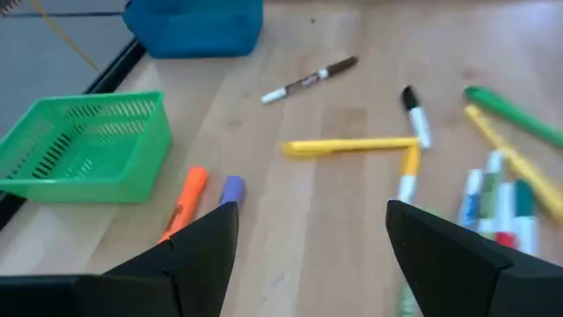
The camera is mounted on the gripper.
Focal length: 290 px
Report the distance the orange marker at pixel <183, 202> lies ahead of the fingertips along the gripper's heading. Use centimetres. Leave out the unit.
13.1
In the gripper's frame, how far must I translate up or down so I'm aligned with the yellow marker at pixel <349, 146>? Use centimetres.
down 2.8
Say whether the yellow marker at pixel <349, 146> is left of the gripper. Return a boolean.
false
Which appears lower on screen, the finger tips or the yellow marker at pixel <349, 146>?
the finger tips
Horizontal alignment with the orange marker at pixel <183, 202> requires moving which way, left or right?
left
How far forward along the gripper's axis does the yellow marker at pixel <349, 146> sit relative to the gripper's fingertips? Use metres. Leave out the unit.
0.176
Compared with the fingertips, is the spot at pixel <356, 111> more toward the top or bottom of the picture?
top
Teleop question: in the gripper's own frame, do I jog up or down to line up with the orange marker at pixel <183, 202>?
down
